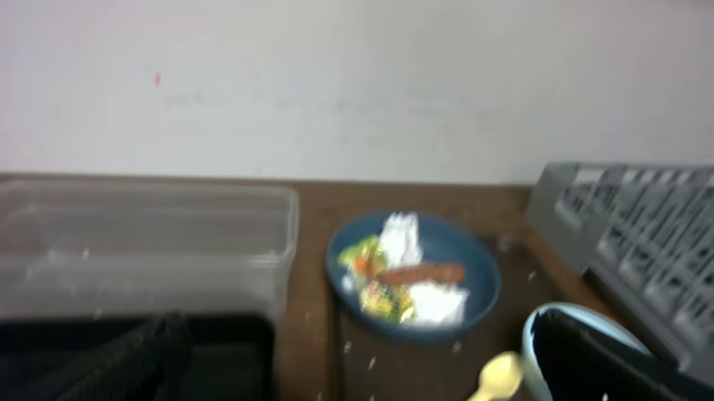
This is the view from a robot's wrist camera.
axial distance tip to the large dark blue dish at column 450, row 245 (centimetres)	33.8
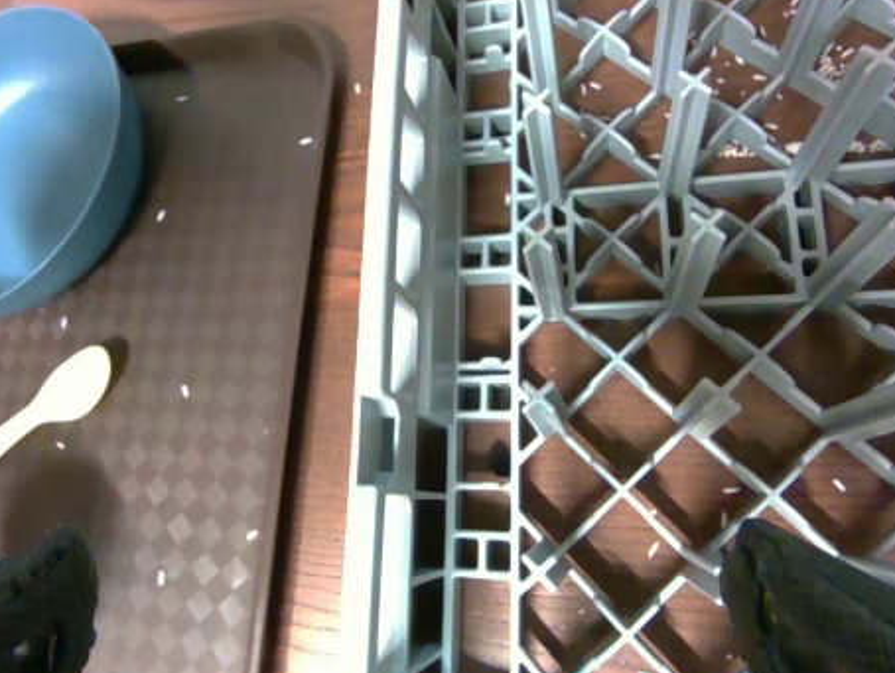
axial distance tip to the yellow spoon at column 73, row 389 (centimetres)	24.6
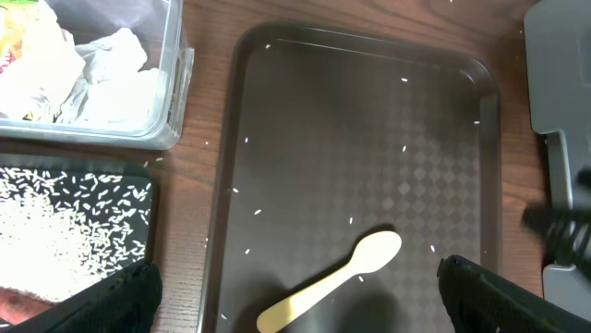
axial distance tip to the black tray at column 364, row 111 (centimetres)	24.9
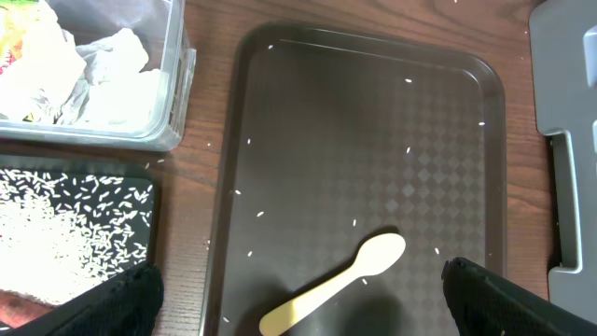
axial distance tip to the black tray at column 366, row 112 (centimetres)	24.9
